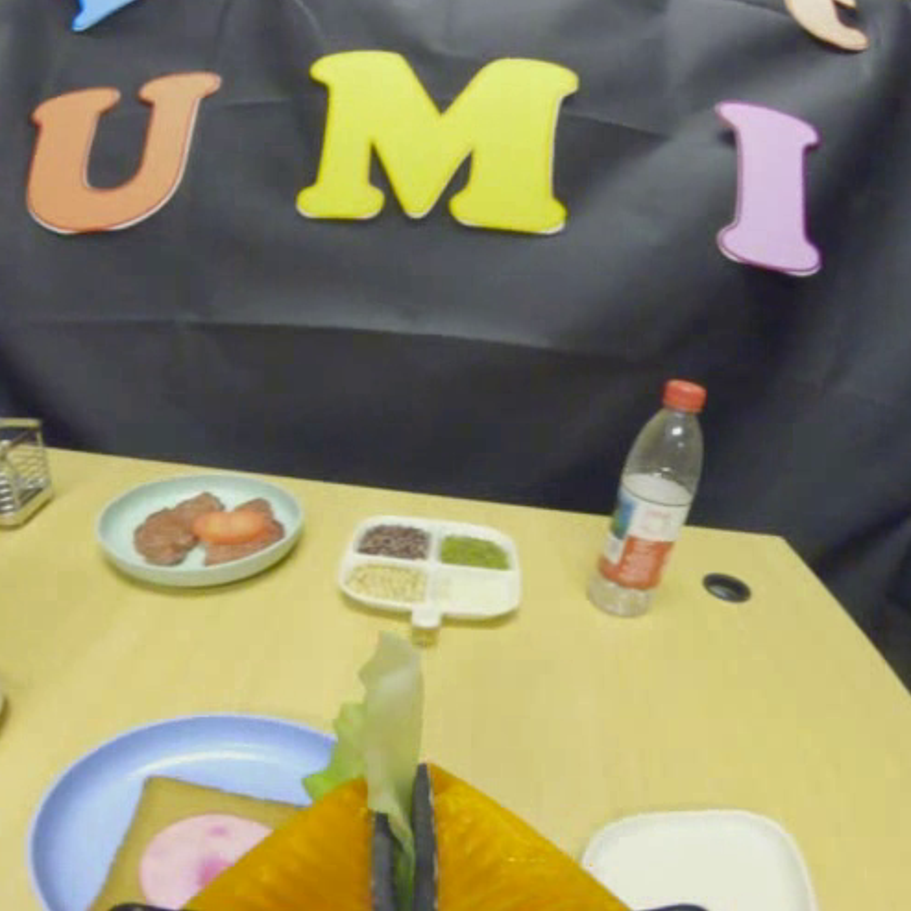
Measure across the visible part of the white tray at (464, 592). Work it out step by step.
True size ≈ 16.3 cm
Edges: (341, 565), (520, 583)
Size in the image = √((520 − 341)² + (583 − 565)²) = 180 px
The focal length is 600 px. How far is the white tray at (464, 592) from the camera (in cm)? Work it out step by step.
Depth = focal length × true size / size in the image = 600 × 16.3 / 180 = 54.3 cm
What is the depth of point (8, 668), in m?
0.35
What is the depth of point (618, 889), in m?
0.24
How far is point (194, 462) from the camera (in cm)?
83.4
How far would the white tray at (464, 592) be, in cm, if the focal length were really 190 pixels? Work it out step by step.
Depth = focal length × true size / size in the image = 190 × 16.3 / 180 = 17.2 cm
